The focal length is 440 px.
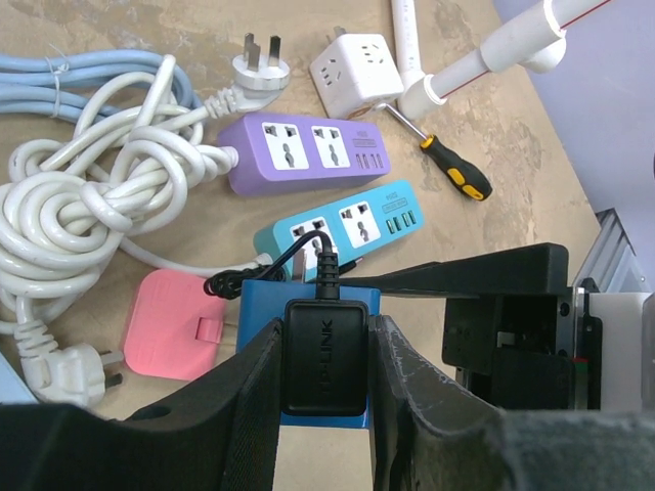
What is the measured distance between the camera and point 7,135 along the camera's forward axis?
0.866 ft

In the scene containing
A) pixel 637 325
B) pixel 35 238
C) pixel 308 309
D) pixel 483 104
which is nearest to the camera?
pixel 308 309

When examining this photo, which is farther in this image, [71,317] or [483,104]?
[483,104]

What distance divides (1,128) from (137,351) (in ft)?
0.49

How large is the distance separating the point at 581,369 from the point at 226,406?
0.505ft

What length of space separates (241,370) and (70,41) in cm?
29.3

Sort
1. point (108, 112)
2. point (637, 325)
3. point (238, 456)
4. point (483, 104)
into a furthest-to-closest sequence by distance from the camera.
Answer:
1. point (483, 104)
2. point (108, 112)
3. point (637, 325)
4. point (238, 456)

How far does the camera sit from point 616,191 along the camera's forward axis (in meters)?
0.72

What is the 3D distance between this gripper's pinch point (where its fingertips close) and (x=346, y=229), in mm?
208

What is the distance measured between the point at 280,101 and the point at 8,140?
19.7cm

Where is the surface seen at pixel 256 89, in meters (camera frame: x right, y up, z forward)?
(-0.043, 0.095, 0.271)

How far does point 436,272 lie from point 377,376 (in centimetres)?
10.9

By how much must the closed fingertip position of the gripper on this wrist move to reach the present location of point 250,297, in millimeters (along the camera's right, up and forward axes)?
(-29, 7, 8)

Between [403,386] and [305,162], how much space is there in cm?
24.5

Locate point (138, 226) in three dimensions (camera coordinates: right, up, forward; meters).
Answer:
(-0.099, 0.010, 0.239)

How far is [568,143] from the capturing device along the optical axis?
2.412 ft

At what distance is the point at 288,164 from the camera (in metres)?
0.31

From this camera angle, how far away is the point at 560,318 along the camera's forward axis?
183 millimetres

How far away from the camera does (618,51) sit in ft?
2.04

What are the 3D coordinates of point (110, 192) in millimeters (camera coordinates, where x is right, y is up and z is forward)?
(-102, 25, 213)

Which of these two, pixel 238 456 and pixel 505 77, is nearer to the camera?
pixel 238 456

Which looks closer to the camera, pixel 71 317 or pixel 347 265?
pixel 71 317

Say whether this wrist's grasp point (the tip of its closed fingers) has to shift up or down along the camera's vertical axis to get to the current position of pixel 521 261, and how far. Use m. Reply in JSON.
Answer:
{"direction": "up", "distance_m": 0.019}

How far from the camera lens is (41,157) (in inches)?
10.10

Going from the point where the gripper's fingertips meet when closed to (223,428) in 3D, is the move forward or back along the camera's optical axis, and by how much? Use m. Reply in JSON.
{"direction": "back", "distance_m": 0.077}

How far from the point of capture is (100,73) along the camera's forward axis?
271 mm

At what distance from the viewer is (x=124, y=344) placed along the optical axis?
0.26m
